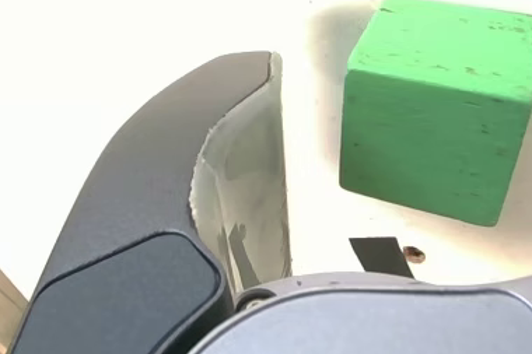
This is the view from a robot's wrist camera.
Input: the green cube at pixel x=443, y=108, width
I need it in centimetres.
Output: About 4.0 cm.
Input: Please report the distance between the lens and the green cube at pixel x=443, y=108. I need it in centimetres.
Output: Approximately 11.9 cm.
